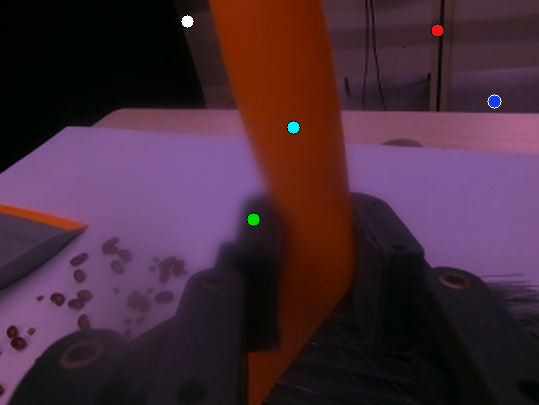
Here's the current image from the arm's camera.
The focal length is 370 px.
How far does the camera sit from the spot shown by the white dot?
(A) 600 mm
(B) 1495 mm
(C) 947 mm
(B)
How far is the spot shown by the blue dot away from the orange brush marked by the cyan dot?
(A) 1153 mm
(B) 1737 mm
(B)
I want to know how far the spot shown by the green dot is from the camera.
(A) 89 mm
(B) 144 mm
(A)
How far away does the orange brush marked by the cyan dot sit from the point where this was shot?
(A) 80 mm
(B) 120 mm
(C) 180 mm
(A)
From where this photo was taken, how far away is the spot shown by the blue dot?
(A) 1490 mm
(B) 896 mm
(A)
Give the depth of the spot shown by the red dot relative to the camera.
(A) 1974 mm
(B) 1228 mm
(B)
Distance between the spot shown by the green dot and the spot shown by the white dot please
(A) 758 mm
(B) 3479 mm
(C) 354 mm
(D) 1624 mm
(D)
